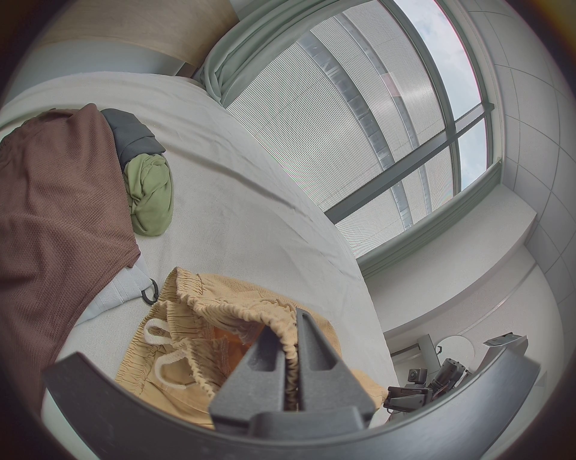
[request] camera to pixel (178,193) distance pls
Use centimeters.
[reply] I'd say 25.1 cm.
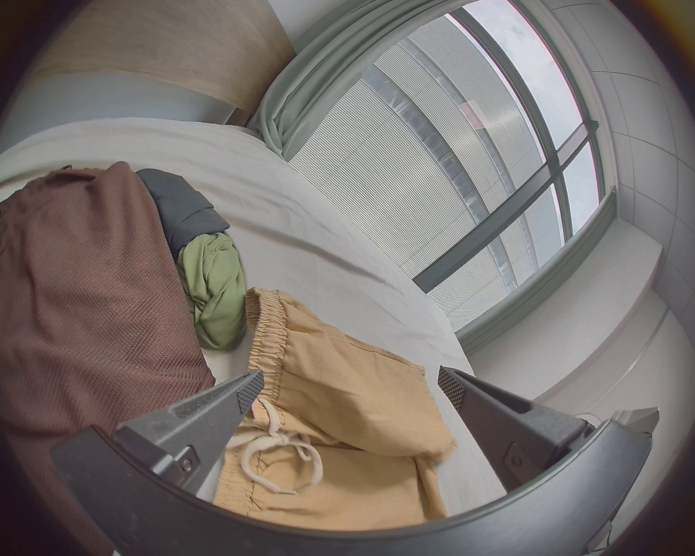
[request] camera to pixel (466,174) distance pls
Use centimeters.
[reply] I'd say 103.4 cm.
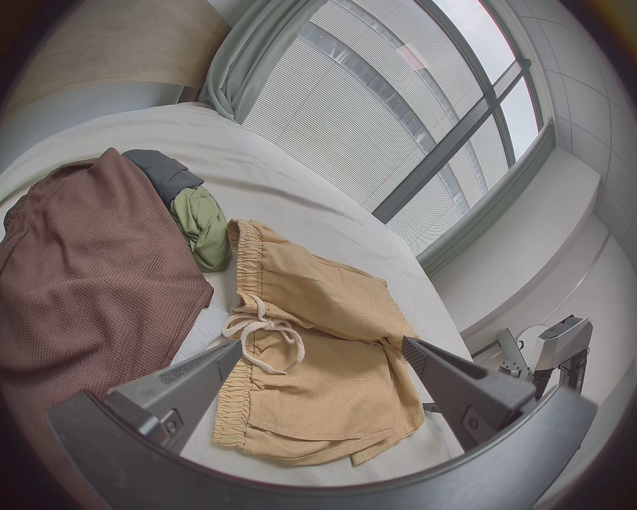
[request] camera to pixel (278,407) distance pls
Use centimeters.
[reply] I'd say 13.8 cm.
